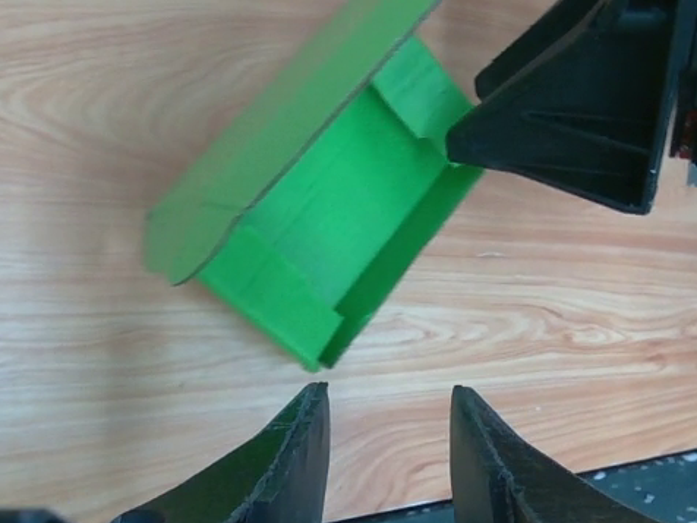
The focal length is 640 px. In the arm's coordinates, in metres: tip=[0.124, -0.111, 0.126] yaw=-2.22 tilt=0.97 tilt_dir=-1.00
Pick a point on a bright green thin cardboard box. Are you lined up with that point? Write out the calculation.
Bright green thin cardboard box: at (299, 217)
Going straight down, the gripper lands at: (251, 361)
Error right in the image: about 0.017 m
Error up in the image: about 0.060 m
Image right, in the arm's axes = (cos(yaw), sin(yaw)) = (cos(-2.22), sin(-2.22)) = (-0.605, -0.797)
Image up, in the arm's axes = (-sin(yaw), cos(yaw)) = (0.797, -0.605)
Move = error right * image right + error up * image up = 0.017 * (-0.605, -0.797) + 0.060 * (0.797, -0.605) = (0.038, -0.050) m
Target = tip + move = (0.124, -0.111) + (0.038, -0.050) = (0.162, -0.161) m
Length of the move = sqrt(0.038^2 + (-0.050)^2) = 0.063 m
Lined up (within 0.02 m)? 0.063 >= 0.02, so no
